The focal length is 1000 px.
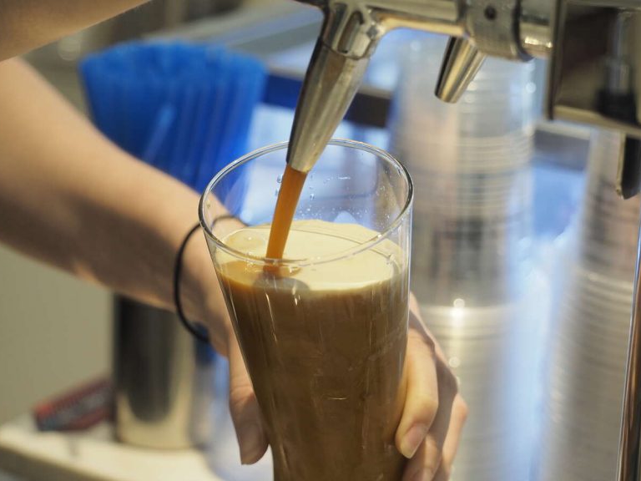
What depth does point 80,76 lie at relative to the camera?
947mm

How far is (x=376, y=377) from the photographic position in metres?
0.47

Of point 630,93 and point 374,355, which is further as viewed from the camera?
point 374,355

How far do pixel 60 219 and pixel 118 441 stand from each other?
0.24 m

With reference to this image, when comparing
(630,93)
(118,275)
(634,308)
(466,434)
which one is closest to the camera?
(630,93)

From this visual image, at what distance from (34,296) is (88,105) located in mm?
1672

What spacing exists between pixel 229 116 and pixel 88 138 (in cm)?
13

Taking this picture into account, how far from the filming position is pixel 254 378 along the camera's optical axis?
49 cm

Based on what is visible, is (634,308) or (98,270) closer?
(634,308)

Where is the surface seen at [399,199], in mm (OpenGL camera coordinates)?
(38, 20, -477)

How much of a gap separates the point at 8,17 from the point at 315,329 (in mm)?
199

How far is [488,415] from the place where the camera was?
2.29 feet

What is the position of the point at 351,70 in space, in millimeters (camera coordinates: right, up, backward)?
(12, 63, -372)

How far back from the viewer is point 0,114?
827 millimetres

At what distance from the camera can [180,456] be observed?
91cm

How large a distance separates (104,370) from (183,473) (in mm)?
1420

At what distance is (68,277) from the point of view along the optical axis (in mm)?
2550

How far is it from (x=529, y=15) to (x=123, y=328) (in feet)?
2.27

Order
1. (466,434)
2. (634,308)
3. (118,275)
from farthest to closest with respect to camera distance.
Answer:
(118,275) > (466,434) > (634,308)

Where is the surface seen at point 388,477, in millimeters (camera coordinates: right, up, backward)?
(34, -120, -506)

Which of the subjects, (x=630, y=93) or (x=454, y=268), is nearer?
(x=630, y=93)

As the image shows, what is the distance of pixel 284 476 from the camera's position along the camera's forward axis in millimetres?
511

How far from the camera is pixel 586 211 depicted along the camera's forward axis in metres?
0.67
